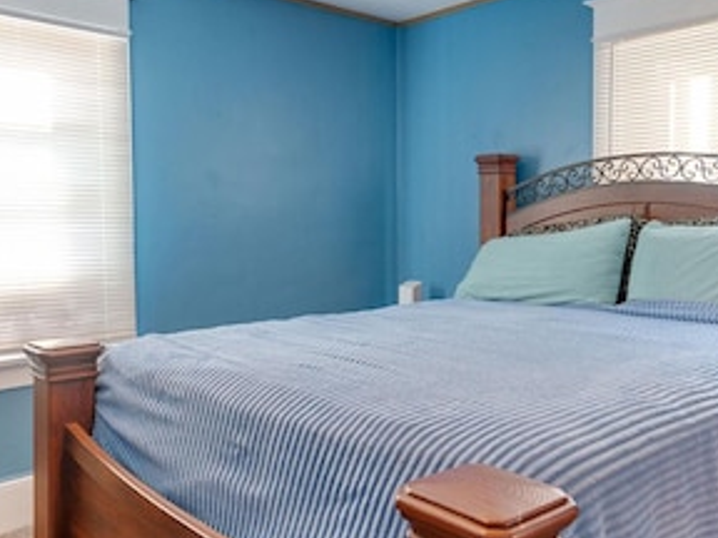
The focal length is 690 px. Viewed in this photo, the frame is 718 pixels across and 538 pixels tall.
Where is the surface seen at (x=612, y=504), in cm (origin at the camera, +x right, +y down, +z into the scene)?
(38, 35, 104)

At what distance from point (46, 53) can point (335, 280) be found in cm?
196

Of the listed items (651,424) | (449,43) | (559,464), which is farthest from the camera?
(449,43)

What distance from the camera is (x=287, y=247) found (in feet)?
12.6

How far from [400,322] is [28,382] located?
1.64m

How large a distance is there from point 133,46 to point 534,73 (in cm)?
203

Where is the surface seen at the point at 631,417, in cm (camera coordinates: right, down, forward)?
(50, 27, 126)

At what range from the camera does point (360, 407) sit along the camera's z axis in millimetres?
1334

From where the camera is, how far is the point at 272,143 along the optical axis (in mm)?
3718

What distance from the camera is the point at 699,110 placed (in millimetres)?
3003

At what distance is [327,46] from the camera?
3.95m

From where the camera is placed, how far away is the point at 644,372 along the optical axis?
5.25ft

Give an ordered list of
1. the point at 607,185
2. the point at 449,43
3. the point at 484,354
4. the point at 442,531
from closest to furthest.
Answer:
1. the point at 442,531
2. the point at 484,354
3. the point at 607,185
4. the point at 449,43

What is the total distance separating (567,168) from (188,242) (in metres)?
1.93

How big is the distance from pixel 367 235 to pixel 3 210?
2094 millimetres

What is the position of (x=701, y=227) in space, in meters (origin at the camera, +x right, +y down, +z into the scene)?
(1.35, -0.16, 2.70)

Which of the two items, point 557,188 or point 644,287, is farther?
point 557,188

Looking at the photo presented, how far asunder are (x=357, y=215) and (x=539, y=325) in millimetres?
1998

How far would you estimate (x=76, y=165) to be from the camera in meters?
3.00

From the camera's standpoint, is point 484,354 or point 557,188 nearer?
point 484,354

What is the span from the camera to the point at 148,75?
3223 millimetres

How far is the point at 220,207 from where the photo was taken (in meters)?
3.53

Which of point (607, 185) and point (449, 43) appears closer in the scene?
point (607, 185)
